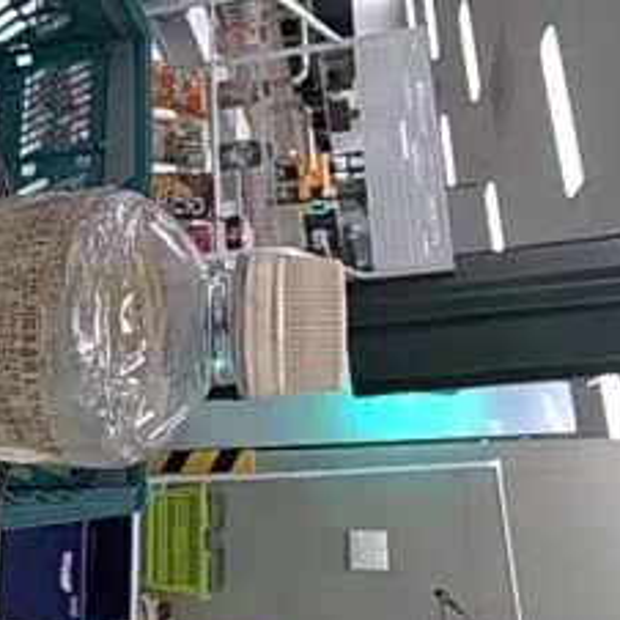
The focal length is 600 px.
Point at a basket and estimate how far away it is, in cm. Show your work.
Pixel: (185, 519)
Edges: (183, 489), (183, 593)
Apparent size = 593 − 489 = 104 px
Actual size ≈ 30.8 cm
Distance from the camera = focal length × actual size / apparent size = 600 × 30.8 / 104 = 177.7 cm
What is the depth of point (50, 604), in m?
1.65
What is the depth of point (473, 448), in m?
1.99
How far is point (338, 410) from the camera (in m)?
2.15
